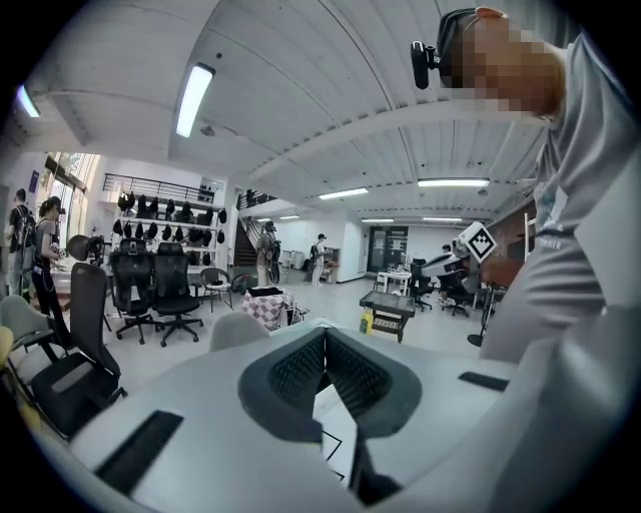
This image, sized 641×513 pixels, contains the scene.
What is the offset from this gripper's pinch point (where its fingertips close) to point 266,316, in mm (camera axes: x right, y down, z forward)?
(-568, 559, 1332)

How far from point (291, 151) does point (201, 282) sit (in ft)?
8.981

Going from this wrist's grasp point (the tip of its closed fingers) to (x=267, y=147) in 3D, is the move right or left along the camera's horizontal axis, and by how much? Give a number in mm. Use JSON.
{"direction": "left", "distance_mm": 889}

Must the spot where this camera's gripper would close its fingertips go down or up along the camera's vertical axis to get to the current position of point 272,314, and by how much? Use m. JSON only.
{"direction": "down", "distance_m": 0.536}

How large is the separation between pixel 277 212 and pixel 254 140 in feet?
12.465

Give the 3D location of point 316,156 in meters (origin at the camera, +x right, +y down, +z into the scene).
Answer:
(-0.086, -1.846, 2.504)

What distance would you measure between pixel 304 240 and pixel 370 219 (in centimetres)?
249.9

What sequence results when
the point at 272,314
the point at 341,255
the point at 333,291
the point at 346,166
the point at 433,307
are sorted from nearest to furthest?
the point at 272,314 < the point at 346,166 < the point at 433,307 < the point at 333,291 < the point at 341,255

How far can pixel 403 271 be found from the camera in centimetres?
425.9

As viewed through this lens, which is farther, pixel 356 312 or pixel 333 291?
pixel 333 291

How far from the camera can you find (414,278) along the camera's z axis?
326.0 centimetres

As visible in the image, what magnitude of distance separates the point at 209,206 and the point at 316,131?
2260mm

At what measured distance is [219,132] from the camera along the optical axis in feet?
5.597

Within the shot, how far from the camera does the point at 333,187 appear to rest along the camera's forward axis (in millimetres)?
3862

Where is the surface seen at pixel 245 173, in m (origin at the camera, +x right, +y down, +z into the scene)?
(-1.856, -2.030, 3.219)

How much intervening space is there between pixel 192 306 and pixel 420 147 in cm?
376.1

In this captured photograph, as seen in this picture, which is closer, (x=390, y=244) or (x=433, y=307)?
(x=433, y=307)

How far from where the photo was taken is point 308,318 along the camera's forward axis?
253.9 centimetres

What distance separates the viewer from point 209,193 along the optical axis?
7014mm

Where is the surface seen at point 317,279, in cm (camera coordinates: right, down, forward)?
(-11.4, 71.0, 469.9)

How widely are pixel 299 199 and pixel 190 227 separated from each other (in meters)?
3.307

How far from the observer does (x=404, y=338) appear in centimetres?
199.3

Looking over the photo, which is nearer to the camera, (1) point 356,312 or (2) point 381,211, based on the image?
(1) point 356,312

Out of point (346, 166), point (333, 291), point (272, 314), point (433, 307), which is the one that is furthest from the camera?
point (333, 291)

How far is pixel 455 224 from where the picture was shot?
163.44 inches

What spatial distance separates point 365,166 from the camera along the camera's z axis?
2682mm

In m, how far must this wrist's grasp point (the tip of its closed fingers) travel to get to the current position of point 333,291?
4.405
